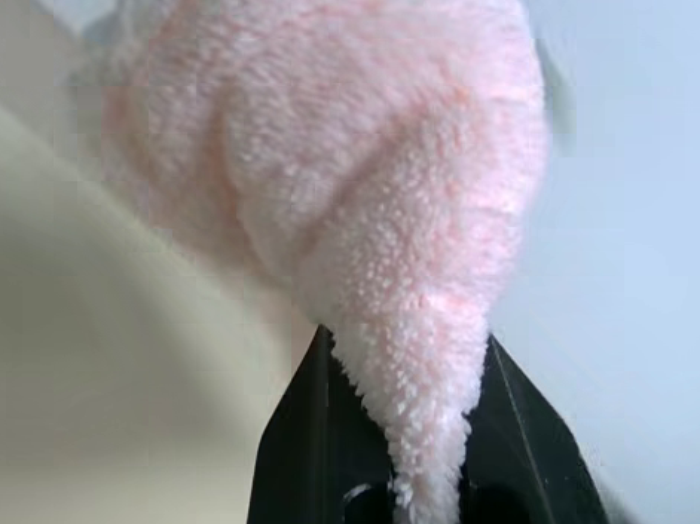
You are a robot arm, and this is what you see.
### The point at (x=480, y=253) is how far from the camera?
About 7 cm.

### So how far away from us is the pink towel at (x=323, y=178) in this picture?
About 7 cm.

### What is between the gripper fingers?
A fluffy pink cloth

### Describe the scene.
A fluffy, pale pink cloth is pinched between two black gripper fingers and bunches out beyond them. Behind it are plain, pale surfaces, cream on the left and bluish white on the right.

### what depth is the point at (x=462, y=352) at
About 6 cm.

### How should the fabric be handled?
Keep a steady grip on the pinched part and move slowly so the soft cloth doesn't slip or snag.

